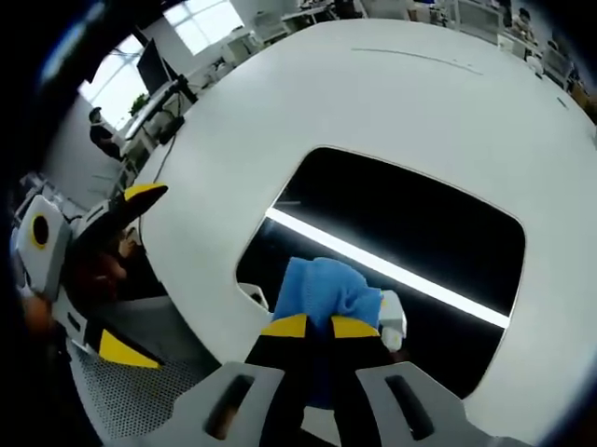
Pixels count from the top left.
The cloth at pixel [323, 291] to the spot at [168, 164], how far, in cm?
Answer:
approx 42.6 cm
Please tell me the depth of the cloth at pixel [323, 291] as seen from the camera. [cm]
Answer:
The camera is 10.9 cm from the cloth at pixel [323, 291].
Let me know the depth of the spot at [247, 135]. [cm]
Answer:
25.8 cm or so.
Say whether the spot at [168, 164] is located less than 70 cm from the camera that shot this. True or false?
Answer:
True
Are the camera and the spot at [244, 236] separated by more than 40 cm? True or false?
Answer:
False
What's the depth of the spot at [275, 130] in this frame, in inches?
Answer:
It's 9.4 in away.
